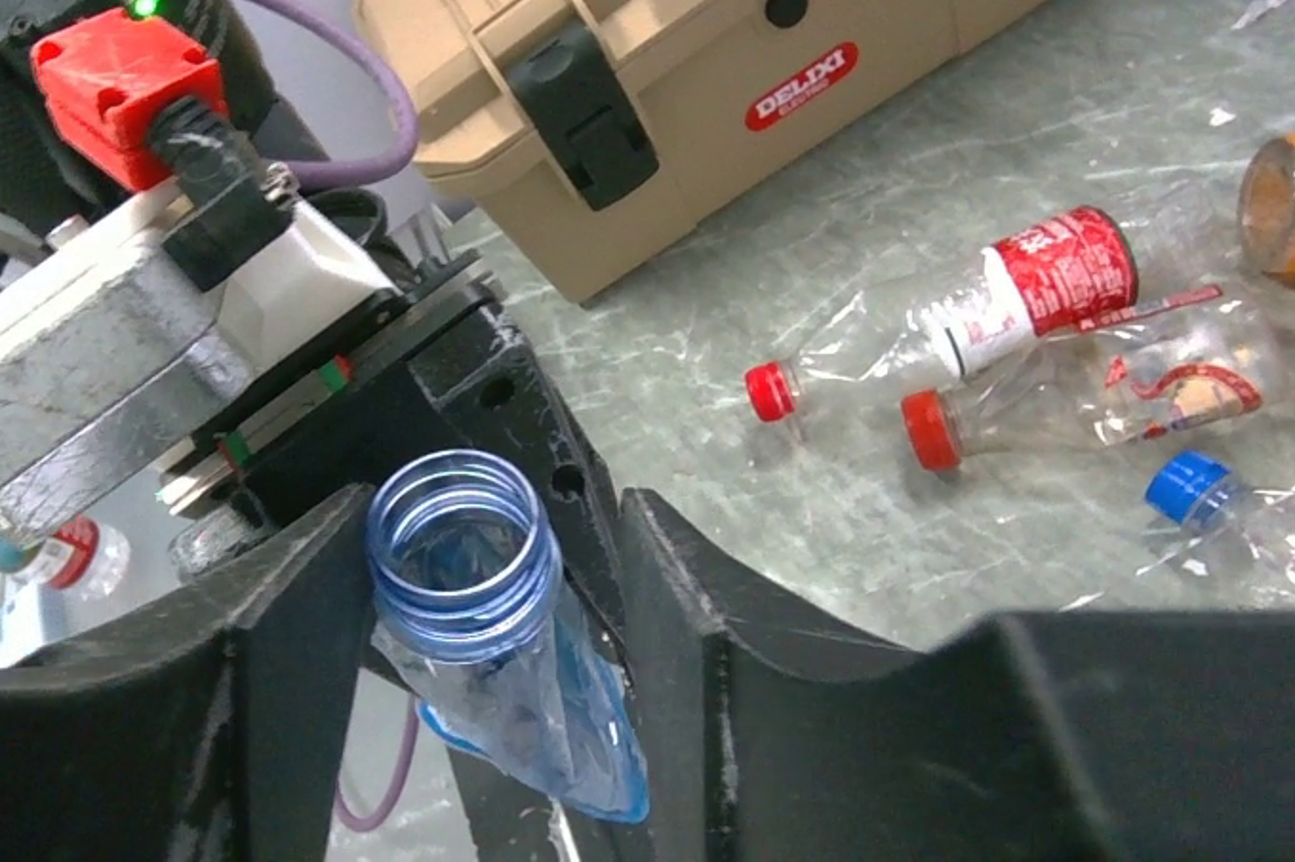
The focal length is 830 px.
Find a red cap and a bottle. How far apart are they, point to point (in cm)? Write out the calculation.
Red cap: at (930, 432), depth ≈ 40.7 cm
Bottle: at (1160, 368), depth ≈ 35.7 cm
Gap in the image plane ≈ 8.3 cm
Depth gap = 40.7 − 35.7 = 5.0 cm
Total distance = √(gap in the image plane² + depth gap²) = √(8.3² + 5.0²) = 9.7 cm
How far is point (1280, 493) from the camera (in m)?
0.36
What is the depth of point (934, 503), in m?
0.42
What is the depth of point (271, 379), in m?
0.16
